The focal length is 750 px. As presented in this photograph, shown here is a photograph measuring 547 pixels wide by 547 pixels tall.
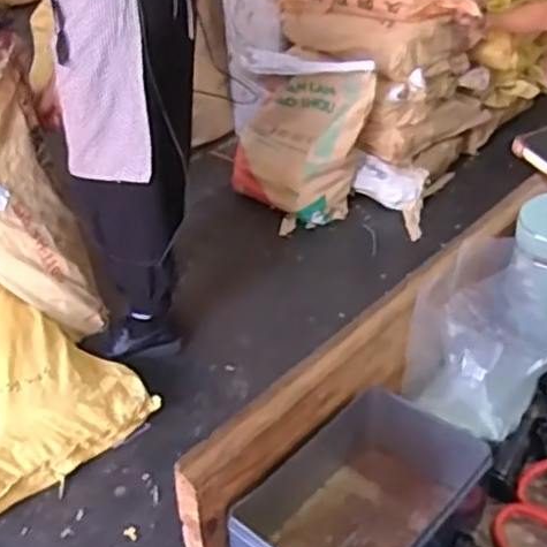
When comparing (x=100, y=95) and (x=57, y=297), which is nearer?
(x=100, y=95)

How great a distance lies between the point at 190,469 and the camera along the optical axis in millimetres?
423

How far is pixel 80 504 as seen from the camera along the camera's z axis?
1.458m

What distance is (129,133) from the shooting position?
1.482m

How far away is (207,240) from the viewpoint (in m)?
2.346

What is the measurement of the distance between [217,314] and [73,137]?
0.697 m

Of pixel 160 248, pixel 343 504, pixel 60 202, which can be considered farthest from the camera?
pixel 60 202

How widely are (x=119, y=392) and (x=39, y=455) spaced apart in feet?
0.722

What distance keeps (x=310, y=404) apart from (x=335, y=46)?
6.712 feet

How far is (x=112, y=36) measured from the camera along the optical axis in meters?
1.367

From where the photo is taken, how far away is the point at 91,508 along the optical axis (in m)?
1.445

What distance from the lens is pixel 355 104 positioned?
7.161 feet

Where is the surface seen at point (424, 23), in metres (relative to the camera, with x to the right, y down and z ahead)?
(0.433, -0.720, 2.176)

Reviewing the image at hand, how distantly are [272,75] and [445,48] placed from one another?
518 mm

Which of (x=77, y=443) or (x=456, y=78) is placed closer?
(x=77, y=443)

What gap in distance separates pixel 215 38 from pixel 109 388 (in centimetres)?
154.3

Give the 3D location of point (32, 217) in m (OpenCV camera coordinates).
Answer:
(-0.562, -0.132, 1.721)

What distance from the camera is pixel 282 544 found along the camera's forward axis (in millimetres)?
484

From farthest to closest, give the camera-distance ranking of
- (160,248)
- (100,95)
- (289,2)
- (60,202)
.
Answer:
1. (289,2)
2. (60,202)
3. (160,248)
4. (100,95)

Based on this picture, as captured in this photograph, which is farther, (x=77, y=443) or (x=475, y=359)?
(x=77, y=443)

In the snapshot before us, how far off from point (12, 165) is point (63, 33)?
1.309 feet

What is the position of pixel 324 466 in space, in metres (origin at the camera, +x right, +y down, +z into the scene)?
(0.036, 0.137, 0.536)

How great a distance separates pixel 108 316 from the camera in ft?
6.318
